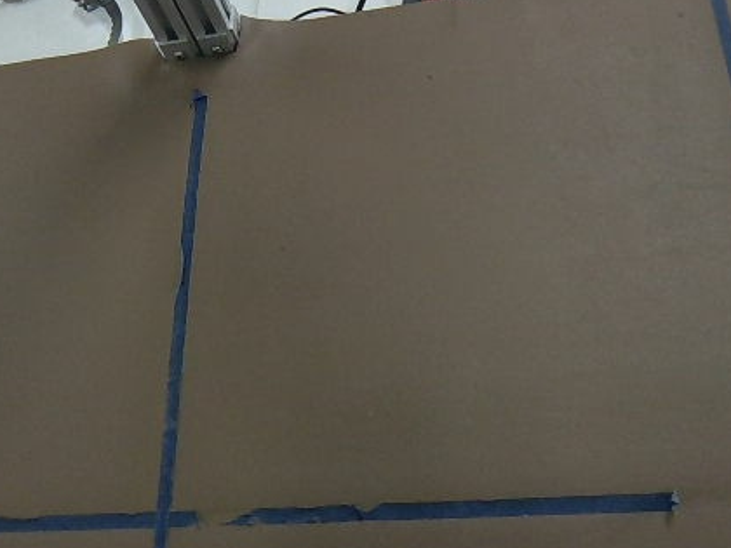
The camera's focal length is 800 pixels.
- Can you tell how far the point at column 469, row 119 is from the camera? Give it in cm.
- 59.5 cm
- How far is the point at column 500, row 119 from me, looking through this camera? Give it in cm.
- 58.9 cm
- At what distance from the camera does the point at column 387, row 441 appear? Give it in cm.
- 50.2 cm
- Where along the depth axis is the point at column 293, row 268, counting from the camera? Give it in cm.
- 56.8 cm
- Tell me the distance from the viewpoint to the point at column 418, row 108. Give it in cm.
- 60.7 cm
- What is the distance between the camera and the point at column 674, row 515? Give it in cm.
- 45.5 cm
- Camera-to-point at column 695, row 171 range? Give it in cm.
- 54.3 cm
